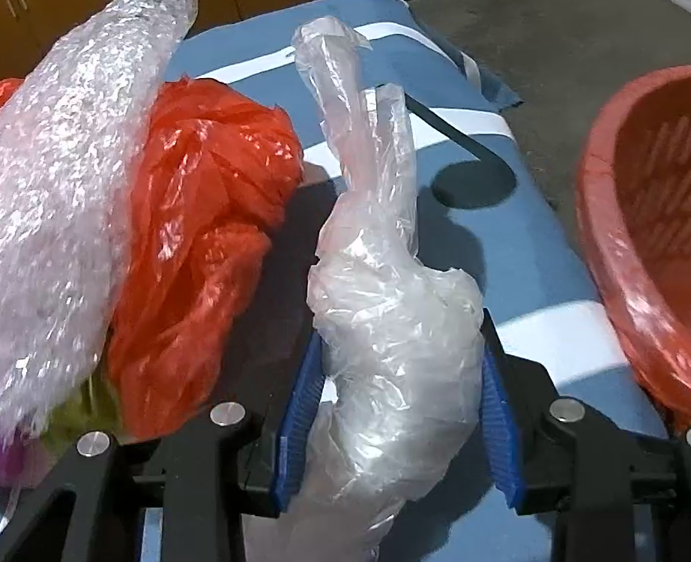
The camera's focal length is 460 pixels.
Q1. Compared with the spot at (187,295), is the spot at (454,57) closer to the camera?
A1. no

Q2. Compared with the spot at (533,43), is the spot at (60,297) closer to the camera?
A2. yes

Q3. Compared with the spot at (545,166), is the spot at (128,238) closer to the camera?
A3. yes

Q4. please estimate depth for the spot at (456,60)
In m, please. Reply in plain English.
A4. That's 0.489 m.

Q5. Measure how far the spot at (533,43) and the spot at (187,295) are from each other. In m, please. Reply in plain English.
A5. About 1.329 m apart.

